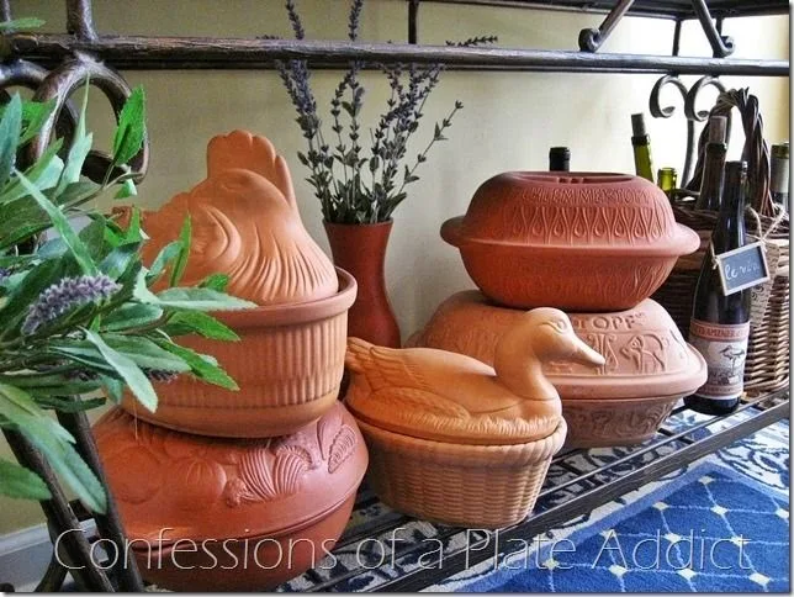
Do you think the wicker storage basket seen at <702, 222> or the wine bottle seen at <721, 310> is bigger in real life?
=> wicker storage basket
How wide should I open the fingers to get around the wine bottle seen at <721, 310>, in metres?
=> 0.07
